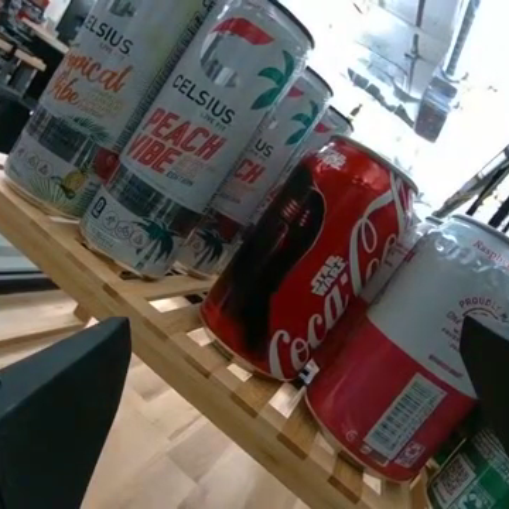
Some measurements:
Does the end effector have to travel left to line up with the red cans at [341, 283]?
no
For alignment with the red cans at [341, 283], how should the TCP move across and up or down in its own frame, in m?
right by 0.030 meters; down by 0.032 meters
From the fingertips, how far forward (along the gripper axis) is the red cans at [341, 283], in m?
approx. 0.109 meters
